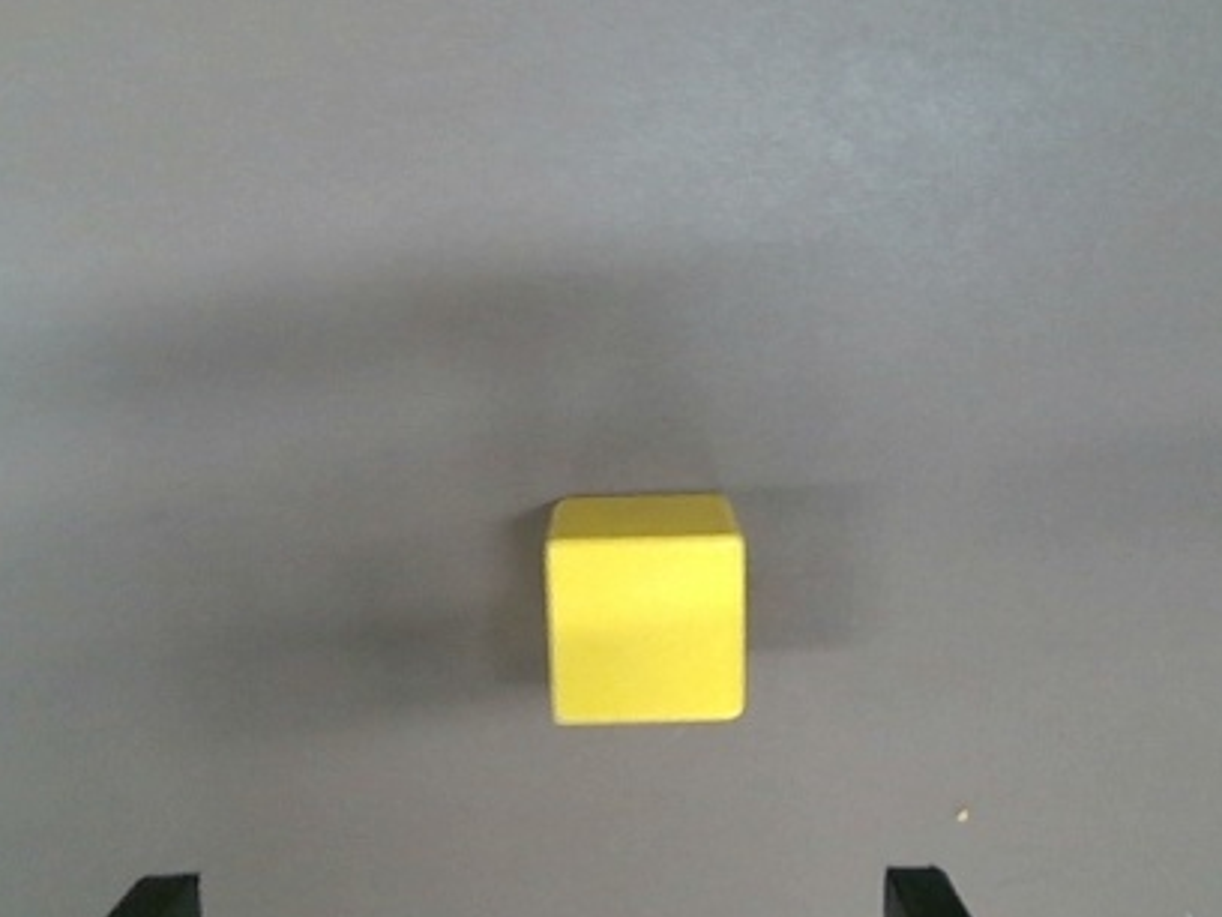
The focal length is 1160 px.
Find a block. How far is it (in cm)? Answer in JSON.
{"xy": [645, 606], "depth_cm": 29.3}
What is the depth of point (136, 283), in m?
0.325
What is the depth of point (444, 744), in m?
0.353
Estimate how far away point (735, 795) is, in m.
0.355
